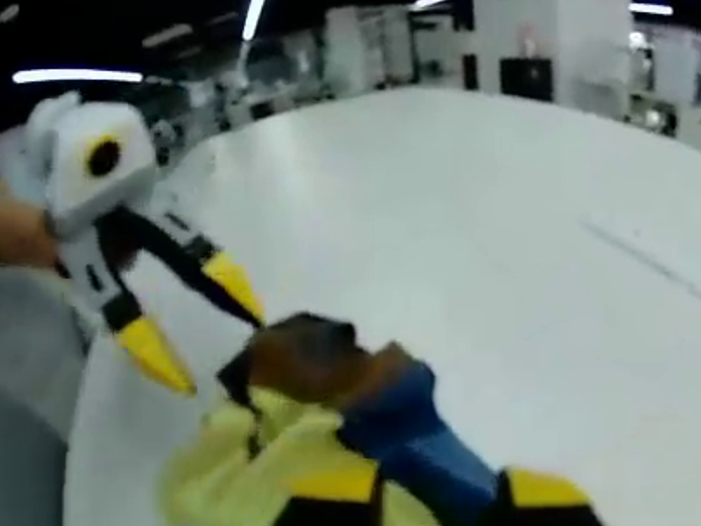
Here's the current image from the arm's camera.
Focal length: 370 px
The camera depth at the garment located at (421, 449) is 12.1 centimeters.
Depth-wise, pixel (613, 106) exceeds pixel (488, 488) by 197.2 centimeters.
From the garment located at (421, 449) to pixel (516, 452) it is 7.6 centimeters.
Looking at pixel (520, 191) and pixel (516, 452), the camera sits closer to pixel (516, 452).
As the crow flies, pixel (488, 488) to pixel (520, 191) is 41.6 centimeters.
Comparing pixel (355, 357) with pixel (241, 519), the object at greater depth is pixel (355, 357).
Pixel (225, 244) lies at roughly 46.6 centimeters from the camera.
The distance from pixel (241, 519) to pixel (355, 357) is 9.6 centimeters.
